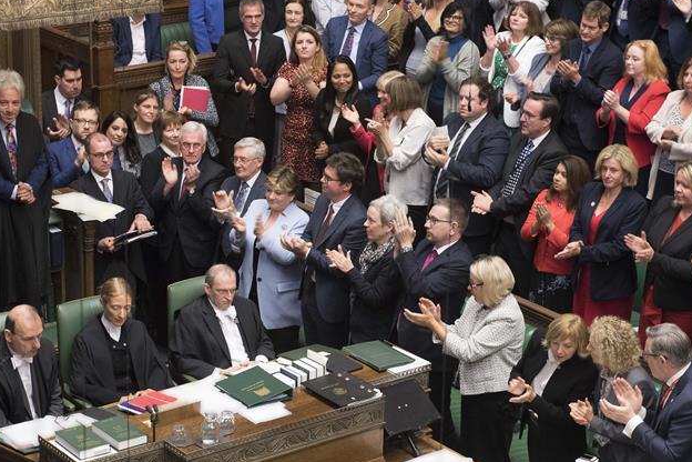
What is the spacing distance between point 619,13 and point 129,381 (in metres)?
3.86

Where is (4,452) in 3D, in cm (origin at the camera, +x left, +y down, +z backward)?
(130, 84, -590)

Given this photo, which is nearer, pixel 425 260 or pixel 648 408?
pixel 648 408

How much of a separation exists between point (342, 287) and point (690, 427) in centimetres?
215

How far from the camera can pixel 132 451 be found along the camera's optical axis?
5.55 m

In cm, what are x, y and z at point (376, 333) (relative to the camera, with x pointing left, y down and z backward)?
(-14, 48, -734)

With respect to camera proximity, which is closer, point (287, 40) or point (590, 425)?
point (590, 425)

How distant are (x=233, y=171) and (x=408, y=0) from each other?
5.80 feet

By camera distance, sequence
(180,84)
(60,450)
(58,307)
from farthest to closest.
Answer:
1. (180,84)
2. (58,307)
3. (60,450)

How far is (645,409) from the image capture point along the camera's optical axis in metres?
5.98

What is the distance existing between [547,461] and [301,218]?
187 centimetres

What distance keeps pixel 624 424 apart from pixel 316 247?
6.98ft

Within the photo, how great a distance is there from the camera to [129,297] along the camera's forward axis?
6.81m

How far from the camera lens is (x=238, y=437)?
572 centimetres

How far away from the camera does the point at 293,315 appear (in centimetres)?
773

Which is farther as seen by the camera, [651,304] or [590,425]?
[651,304]

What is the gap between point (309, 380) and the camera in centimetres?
624

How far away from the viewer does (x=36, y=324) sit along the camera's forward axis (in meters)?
6.51

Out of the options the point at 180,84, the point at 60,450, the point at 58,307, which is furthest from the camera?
the point at 180,84

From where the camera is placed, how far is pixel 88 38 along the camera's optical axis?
938 cm

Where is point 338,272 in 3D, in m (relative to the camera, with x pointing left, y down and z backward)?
(0.03, 0.20, -7.37)

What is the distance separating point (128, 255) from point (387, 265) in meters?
1.49

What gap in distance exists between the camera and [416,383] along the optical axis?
21.0ft
